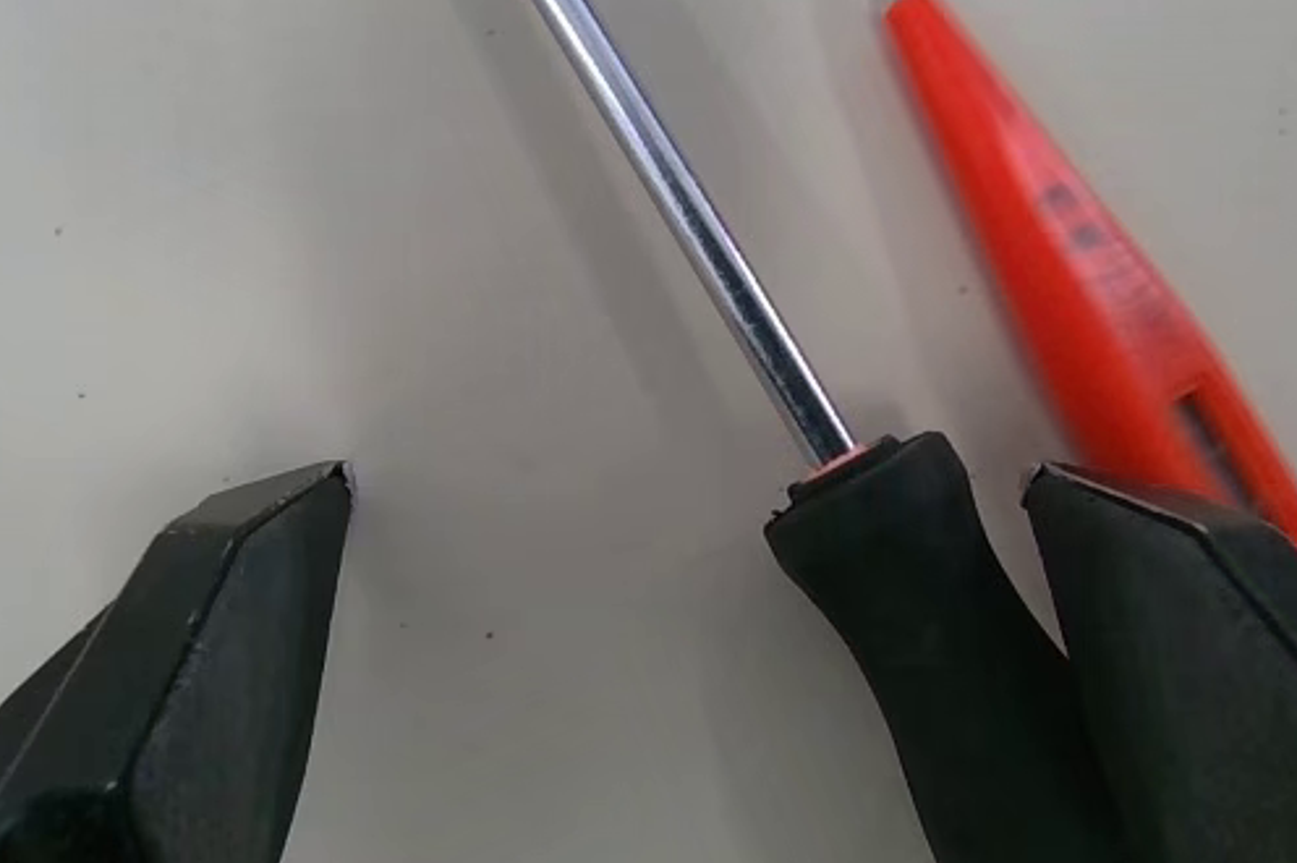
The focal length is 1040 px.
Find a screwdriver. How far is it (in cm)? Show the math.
Location: (1146, 396)
Edges: (1010, 314), (1129, 238)
Size in pixels = √((1129 - 1010)² + (314 - 238)²) = 141 px
Real size ≈ 1.4 cm
Distance from the camera = focal length · real size / size in pixels = 1040 · 1.4 / 141 = 10.3 cm
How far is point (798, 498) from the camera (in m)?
0.09
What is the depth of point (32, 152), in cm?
10.9
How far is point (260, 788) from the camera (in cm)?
7.5
